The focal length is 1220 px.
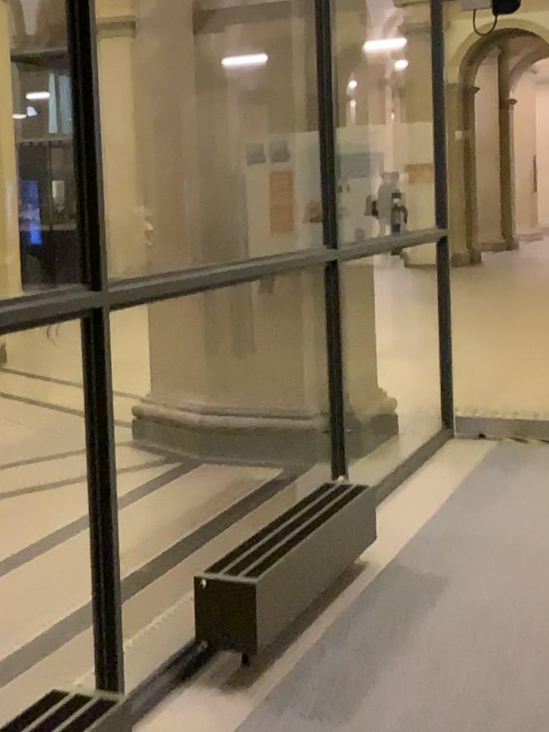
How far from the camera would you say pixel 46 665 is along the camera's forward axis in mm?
3679

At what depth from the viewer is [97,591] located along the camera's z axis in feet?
9.91

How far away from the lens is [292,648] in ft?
12.5

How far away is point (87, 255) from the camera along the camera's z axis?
311 cm

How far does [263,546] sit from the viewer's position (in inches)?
154
